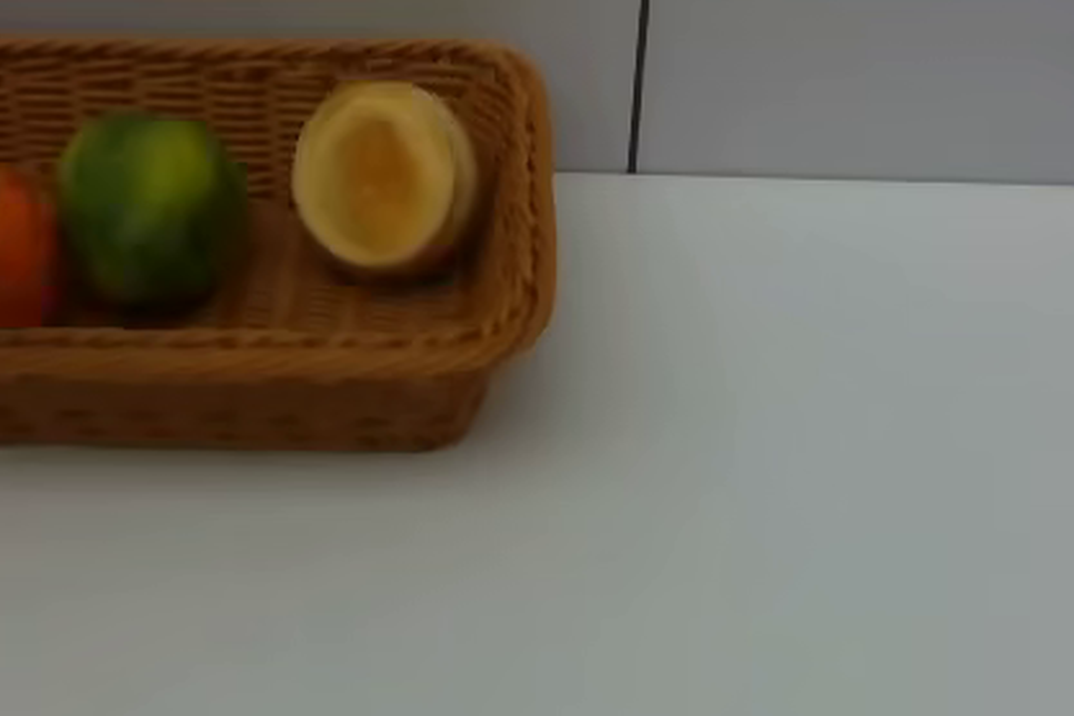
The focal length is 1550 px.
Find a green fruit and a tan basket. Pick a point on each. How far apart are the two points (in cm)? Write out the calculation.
Green fruit: pixel (155, 212), depth ≈ 53.8 cm
Tan basket: pixel (297, 356), depth ≈ 47.0 cm
Difference across the image ≈ 8.3 cm
Depth difference = 53.8 − 47.0 = 6.8 cm
Total distance = √(difference across the image² + depth difference²) = √(8.3² + 6.8²) = 10.7 cm
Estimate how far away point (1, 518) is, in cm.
51.3
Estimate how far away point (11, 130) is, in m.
0.613
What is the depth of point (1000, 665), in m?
0.474
